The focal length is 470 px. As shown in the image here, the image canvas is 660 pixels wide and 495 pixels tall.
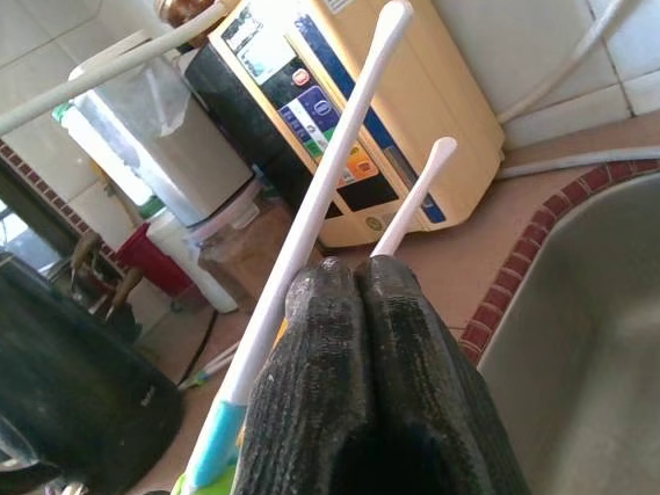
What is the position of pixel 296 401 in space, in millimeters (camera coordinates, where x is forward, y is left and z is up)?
(57, 4, -19)

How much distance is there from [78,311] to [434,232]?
393mm

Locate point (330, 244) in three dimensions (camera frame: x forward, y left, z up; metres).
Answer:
(0.596, 0.000, 0.005)

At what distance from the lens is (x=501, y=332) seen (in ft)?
1.174

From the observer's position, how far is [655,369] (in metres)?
0.406

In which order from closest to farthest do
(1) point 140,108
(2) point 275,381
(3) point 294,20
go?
(2) point 275,381, (3) point 294,20, (1) point 140,108

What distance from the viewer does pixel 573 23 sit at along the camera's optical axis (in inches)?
16.49

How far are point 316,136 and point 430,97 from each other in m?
0.115

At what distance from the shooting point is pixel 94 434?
470 millimetres

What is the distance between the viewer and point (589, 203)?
40.1 centimetres

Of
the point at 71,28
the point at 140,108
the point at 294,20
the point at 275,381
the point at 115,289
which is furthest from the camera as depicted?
the point at 71,28

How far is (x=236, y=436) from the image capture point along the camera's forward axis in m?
0.094

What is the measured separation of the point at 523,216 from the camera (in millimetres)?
431

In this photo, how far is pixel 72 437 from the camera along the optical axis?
0.462m

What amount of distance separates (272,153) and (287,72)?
0.409 feet

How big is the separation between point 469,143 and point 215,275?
1.138 ft

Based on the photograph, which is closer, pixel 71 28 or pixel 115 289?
pixel 115 289

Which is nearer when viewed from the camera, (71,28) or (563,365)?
(563,365)

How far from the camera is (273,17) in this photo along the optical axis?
396mm

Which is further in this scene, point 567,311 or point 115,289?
point 115,289

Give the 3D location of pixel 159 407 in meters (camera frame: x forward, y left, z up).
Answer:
(0.512, 0.189, -0.177)

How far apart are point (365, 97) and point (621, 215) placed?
37.4 cm
